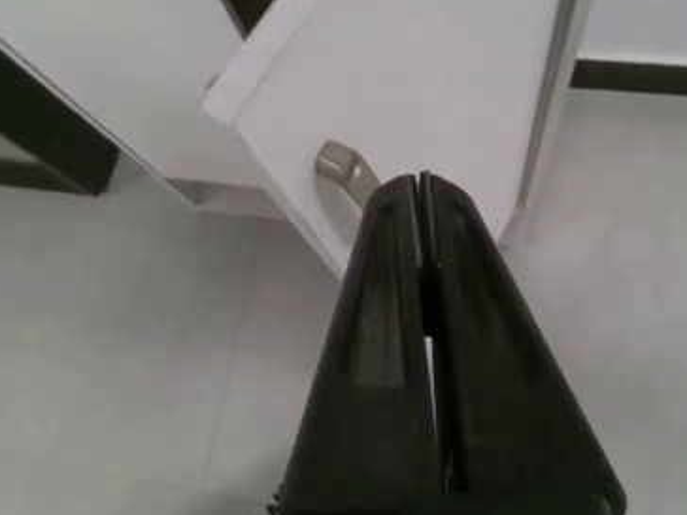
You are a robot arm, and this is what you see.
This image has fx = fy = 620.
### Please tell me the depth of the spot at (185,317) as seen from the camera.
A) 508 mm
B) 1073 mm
B)

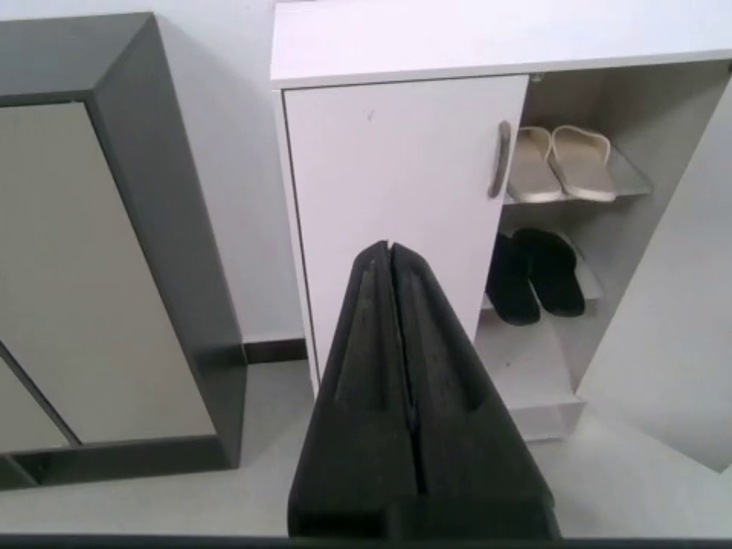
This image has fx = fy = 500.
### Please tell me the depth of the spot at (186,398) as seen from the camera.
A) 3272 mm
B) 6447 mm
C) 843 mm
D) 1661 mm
C)

